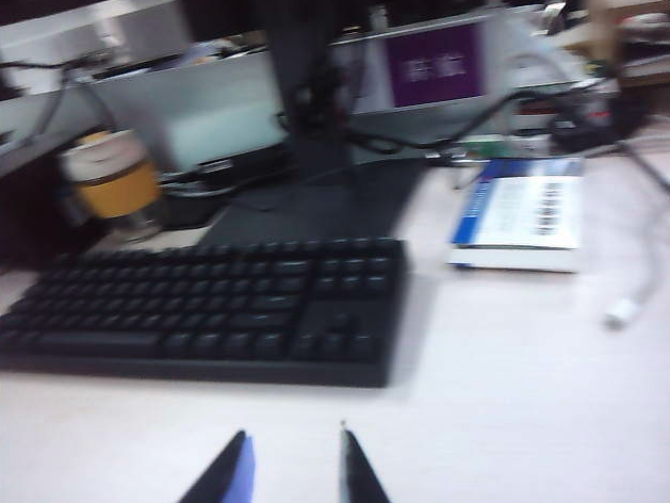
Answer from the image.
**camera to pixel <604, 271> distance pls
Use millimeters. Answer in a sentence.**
It's roughly 363 mm from the lens.

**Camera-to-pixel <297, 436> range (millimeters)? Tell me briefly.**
Close to 290 mm.

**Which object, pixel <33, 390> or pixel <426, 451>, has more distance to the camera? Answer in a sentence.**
Pixel <33, 390> is further away.

